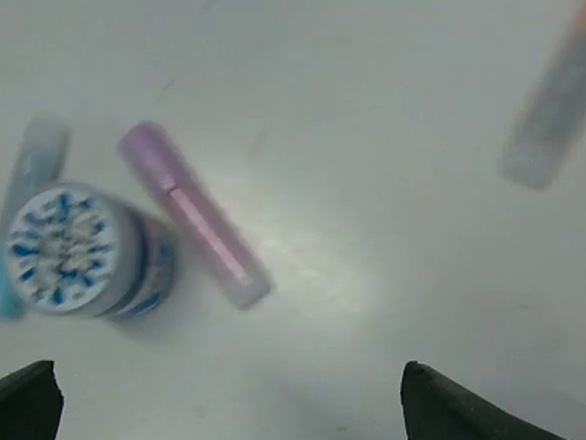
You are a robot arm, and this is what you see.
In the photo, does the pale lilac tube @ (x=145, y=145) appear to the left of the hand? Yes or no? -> yes
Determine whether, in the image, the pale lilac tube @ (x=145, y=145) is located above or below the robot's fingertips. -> In the image, the pale lilac tube @ (x=145, y=145) is above the robot's fingertips.
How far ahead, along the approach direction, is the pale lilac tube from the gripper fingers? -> Roughly 19.5 cm ahead of the tips.
